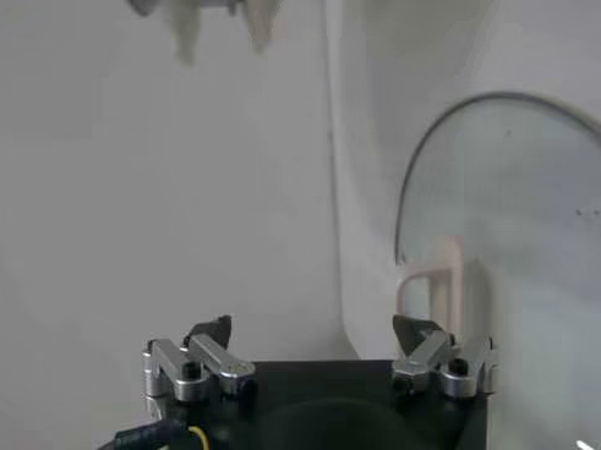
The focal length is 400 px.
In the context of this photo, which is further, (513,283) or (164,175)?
(164,175)

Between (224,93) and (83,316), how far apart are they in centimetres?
40.2

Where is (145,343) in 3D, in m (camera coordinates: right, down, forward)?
(-0.250, 0.190, 0.636)

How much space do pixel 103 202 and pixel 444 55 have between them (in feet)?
1.64

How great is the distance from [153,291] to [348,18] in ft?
1.56

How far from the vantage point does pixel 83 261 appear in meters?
0.59

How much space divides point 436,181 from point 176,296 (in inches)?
18.05

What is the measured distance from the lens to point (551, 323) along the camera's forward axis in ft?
0.71

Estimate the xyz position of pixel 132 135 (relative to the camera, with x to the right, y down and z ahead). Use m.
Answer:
(-0.242, -0.129, 0.572)

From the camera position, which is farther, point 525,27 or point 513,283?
point 513,283

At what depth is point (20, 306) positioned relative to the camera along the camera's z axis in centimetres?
58.9

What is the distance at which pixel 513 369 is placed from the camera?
252mm

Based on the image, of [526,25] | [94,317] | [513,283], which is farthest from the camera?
[94,317]

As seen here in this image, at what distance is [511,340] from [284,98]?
466 millimetres

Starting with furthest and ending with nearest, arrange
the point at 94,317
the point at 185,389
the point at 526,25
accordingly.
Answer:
1. the point at 94,317
2. the point at 526,25
3. the point at 185,389

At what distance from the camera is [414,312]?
1.272 feet

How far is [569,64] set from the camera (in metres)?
0.19

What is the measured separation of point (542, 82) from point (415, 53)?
0.15 metres

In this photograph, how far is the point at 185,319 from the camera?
0.64 meters

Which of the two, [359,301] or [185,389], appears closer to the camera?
[185,389]

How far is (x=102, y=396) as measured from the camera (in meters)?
0.64

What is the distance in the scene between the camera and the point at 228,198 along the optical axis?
0.62 metres

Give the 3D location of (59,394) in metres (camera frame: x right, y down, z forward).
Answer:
(-0.387, 0.271, 0.627)
